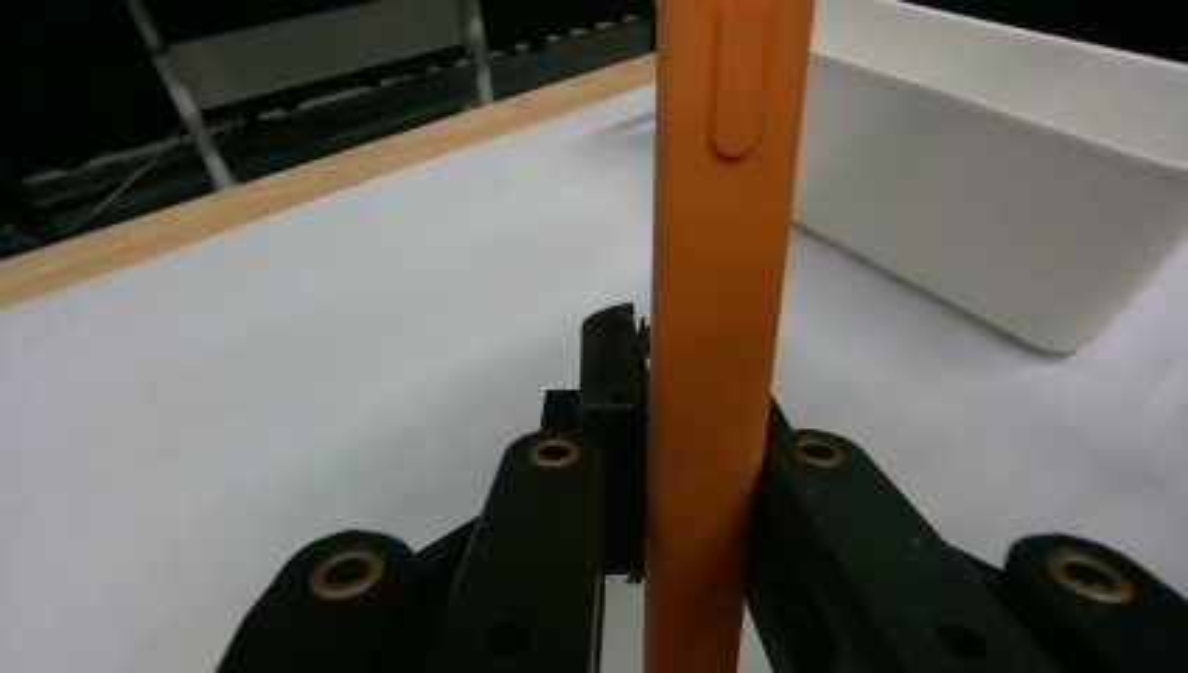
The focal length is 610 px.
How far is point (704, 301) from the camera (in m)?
0.064
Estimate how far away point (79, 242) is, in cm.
39.6
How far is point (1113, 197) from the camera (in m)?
0.216
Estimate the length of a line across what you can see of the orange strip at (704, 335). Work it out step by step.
Physical span ≈ 1.3 cm
Edges: (654, 334), (774, 337)
Span in the image = √((774 - 654)² + (337 - 334)²) = 120 px
